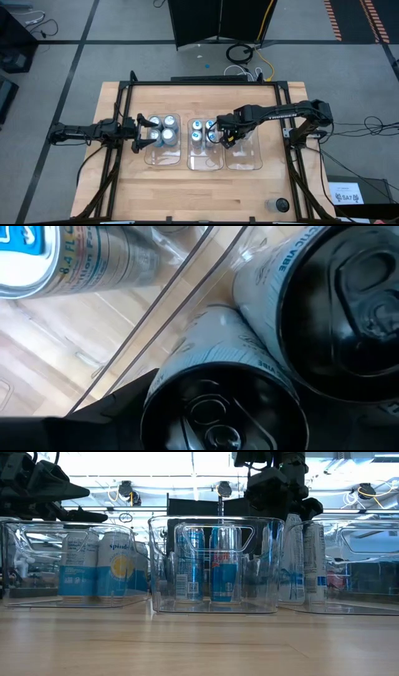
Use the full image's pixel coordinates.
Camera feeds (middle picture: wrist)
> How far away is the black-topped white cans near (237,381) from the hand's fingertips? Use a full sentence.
Measured at the fingertips, my distance to the black-topped white cans near (237,381) is 0.036 m.
